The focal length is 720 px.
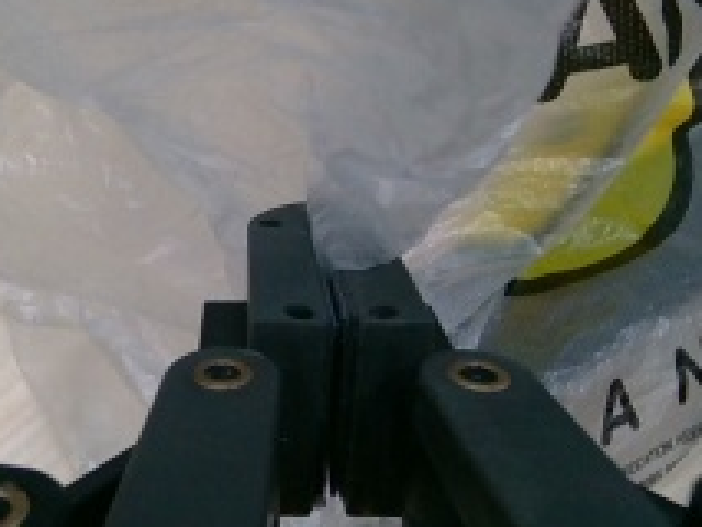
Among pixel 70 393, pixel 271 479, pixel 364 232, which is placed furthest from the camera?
pixel 70 393

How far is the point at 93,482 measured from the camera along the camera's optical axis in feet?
0.223

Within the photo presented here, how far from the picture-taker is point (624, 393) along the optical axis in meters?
0.211

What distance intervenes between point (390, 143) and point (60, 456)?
150 mm

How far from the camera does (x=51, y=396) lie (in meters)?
0.220

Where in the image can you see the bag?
(222, 70)

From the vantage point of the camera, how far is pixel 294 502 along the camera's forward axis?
3.46 inches

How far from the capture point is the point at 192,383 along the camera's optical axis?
7.3 cm

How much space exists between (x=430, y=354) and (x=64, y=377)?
17.4 cm

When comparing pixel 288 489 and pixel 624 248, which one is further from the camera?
pixel 624 248

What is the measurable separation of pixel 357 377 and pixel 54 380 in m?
0.171

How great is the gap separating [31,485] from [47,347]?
0.184m

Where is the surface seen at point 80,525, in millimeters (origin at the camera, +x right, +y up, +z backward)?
(-25, -24, -63)

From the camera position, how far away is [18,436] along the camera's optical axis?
8.29 inches

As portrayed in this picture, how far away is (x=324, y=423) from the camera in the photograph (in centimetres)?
8.8

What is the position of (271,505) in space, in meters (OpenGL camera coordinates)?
(-0.007, -0.020, -0.060)

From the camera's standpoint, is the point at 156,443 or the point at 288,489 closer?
the point at 156,443

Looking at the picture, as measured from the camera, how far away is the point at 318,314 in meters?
0.086
